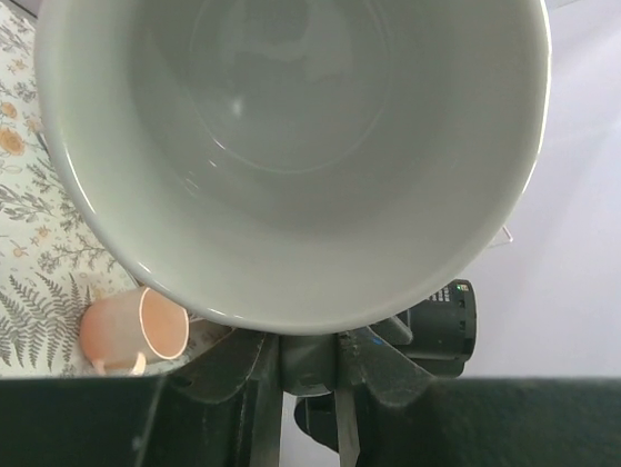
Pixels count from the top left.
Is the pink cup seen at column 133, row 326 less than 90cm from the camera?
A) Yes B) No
A) Yes
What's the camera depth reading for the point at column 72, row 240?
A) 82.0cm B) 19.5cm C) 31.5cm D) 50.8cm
D) 50.8cm
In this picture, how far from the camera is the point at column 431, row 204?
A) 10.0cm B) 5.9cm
A) 10.0cm
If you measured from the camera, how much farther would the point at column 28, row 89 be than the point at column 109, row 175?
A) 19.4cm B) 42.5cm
B) 42.5cm
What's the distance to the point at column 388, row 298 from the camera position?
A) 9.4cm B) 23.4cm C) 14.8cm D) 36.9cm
A) 9.4cm
